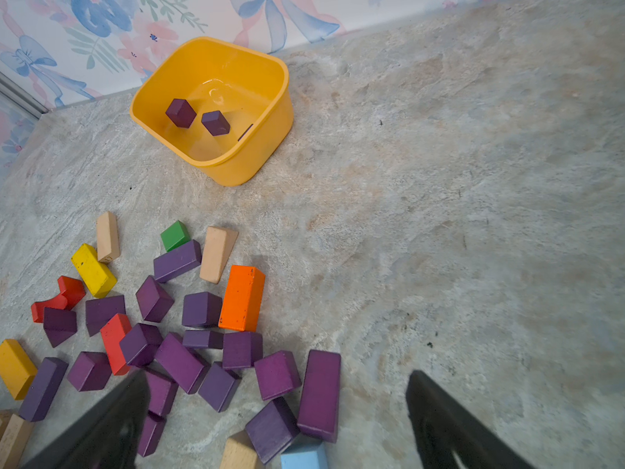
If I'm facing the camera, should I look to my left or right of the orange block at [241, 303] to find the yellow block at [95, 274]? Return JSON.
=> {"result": "right"}
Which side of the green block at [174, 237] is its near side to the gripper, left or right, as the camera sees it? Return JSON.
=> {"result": "right"}
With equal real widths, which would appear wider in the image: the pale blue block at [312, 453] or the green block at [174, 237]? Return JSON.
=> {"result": "the pale blue block"}
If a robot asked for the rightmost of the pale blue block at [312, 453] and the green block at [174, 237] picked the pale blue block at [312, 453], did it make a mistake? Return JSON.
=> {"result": "no"}
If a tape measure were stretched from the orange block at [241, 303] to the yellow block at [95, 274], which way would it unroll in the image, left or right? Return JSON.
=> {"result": "left"}
